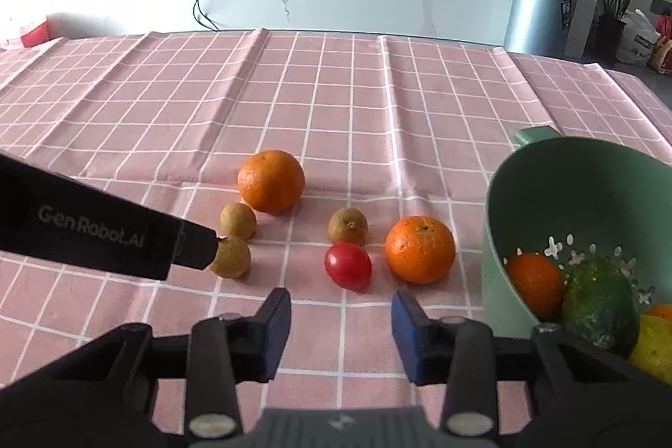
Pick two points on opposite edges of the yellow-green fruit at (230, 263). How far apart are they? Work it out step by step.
Actual size: about 2.6 cm
Endpoints: (225, 278), (241, 238)
Apparent size = sqrt((241 - 225)^2 + (278 - 238)^2) = 43 px
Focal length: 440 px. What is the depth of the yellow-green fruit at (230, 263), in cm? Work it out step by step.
Depth = focal length * actual size / apparent size = 440 * 2.6 / 43 = 26.6 cm
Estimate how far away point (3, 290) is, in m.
0.234
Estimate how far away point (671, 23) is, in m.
1.692
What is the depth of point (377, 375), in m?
0.220
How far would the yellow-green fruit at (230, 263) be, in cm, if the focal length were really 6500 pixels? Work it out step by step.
Depth = focal length * actual size / apparent size = 6500 * 2.6 / 43 = 393.0 cm
